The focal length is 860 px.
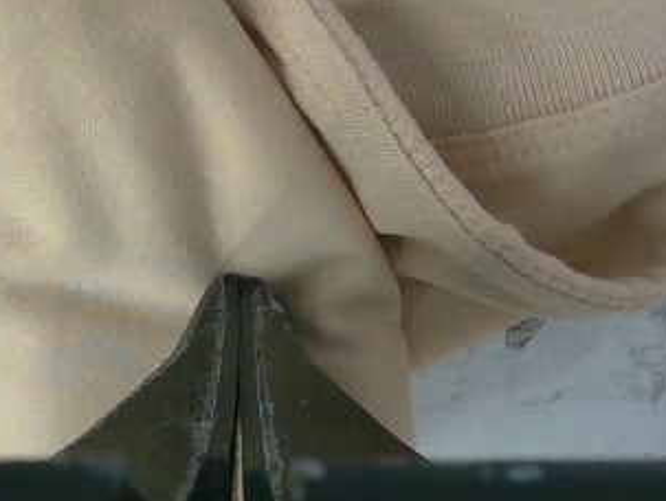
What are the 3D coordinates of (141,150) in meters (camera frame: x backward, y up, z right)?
(-0.127, 0.015, -0.029)

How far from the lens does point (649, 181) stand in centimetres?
12.7

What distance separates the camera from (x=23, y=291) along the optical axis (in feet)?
0.473

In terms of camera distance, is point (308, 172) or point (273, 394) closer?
point (273, 394)

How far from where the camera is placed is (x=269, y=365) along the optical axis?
10.7cm

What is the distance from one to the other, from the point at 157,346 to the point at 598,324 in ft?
0.245

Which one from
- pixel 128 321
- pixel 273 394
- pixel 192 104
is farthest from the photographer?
pixel 128 321

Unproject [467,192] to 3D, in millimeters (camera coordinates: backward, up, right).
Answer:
(-122, 8, 18)

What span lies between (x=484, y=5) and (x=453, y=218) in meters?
0.031

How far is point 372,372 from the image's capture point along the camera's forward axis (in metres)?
0.146

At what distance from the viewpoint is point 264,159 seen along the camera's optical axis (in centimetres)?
12.7

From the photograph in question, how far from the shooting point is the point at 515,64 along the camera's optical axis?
123 millimetres

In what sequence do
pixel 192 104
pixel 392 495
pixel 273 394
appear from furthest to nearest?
pixel 192 104 → pixel 273 394 → pixel 392 495

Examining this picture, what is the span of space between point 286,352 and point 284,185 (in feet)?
0.093

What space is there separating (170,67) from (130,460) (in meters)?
0.063

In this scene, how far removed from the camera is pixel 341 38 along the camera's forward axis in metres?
0.120

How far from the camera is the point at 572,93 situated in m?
0.122

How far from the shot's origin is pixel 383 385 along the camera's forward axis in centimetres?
14.8

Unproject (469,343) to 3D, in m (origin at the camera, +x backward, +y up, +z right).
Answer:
(-0.149, -0.015, 0.023)

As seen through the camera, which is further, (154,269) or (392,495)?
(154,269)

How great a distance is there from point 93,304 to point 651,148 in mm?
91

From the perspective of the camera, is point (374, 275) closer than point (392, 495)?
No

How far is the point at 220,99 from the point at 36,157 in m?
0.031
